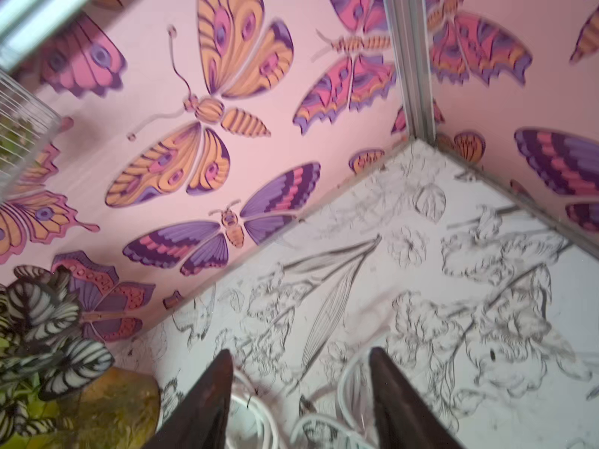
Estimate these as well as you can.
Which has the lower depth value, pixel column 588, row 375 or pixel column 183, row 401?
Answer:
Pixel column 183, row 401 is nearer.
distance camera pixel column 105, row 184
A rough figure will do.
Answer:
Somewhere near 36 centimetres.
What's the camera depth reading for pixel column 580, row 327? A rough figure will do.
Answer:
It's 24 centimetres away.
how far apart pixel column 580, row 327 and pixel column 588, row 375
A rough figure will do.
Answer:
~4 centimetres
